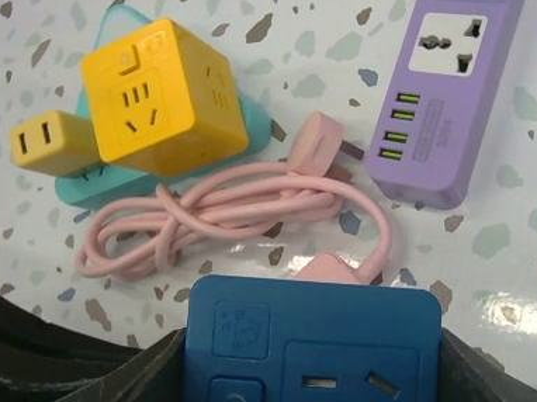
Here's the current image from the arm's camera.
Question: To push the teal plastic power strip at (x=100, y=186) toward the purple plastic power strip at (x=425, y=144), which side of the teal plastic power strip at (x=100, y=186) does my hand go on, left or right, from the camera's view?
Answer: Left.

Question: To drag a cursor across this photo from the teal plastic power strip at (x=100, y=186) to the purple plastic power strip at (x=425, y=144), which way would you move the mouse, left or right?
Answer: Right.

